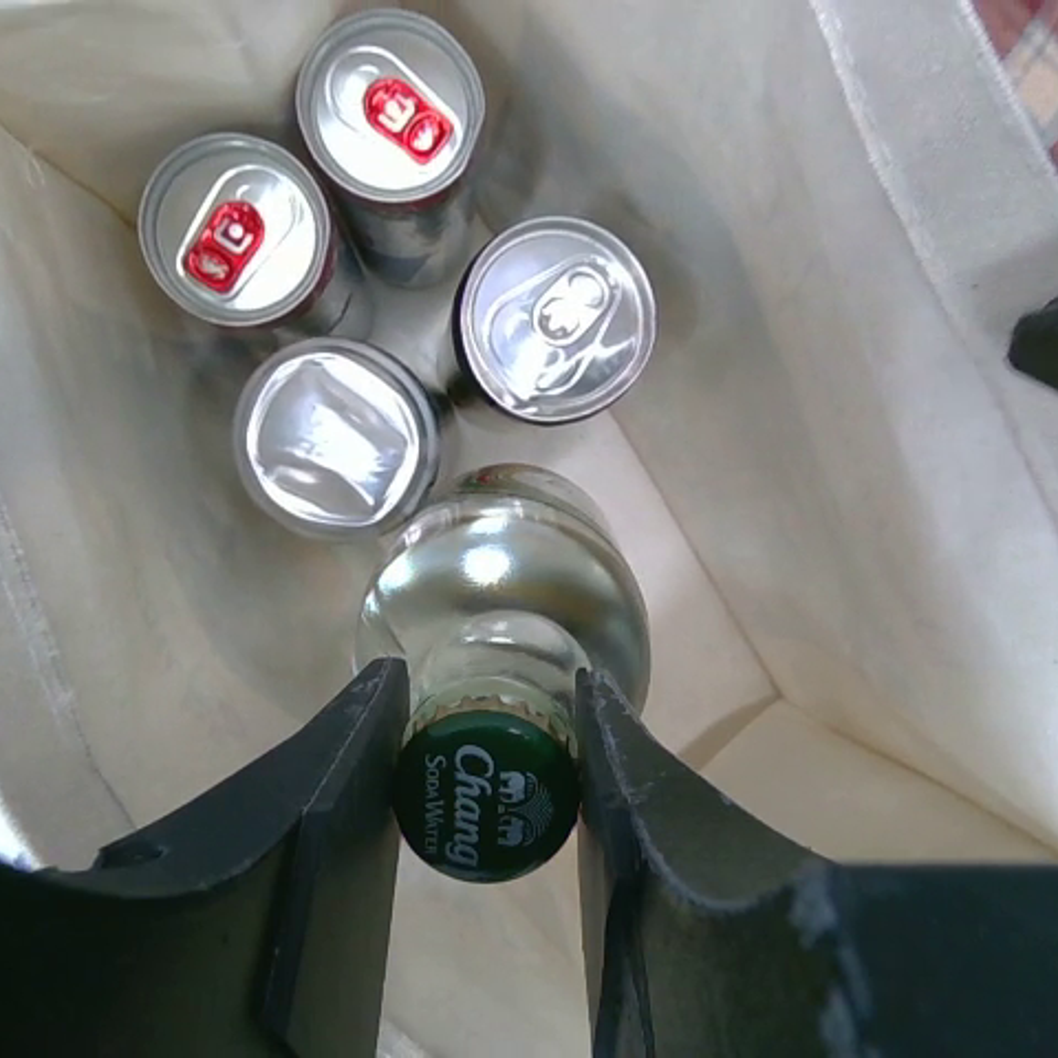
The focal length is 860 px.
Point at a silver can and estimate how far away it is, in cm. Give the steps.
Location: (389, 98)
Opposite edges: (330, 182), (483, 105)
Apparent span = sqrt((483 - 330)^2 + (182 - 105)^2) = 171 px
True span: about 4.9 cm
Distance = focal length * true span / apparent span = 860 * 4.9 / 171 = 24.6 cm
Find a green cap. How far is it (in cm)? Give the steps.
Location: (488, 783)
Opposite edges: (487, 699), (487, 880)
Apparent span = 880 - 699 = 181 px
True span: about 2.7 cm
Distance = focal length * true span / apparent span = 860 * 2.7 / 181 = 12.8 cm
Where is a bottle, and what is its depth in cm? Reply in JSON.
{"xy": [503, 594], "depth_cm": 16.4}
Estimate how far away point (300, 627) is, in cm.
28.8
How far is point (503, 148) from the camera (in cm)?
28.9
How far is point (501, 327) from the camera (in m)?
0.23
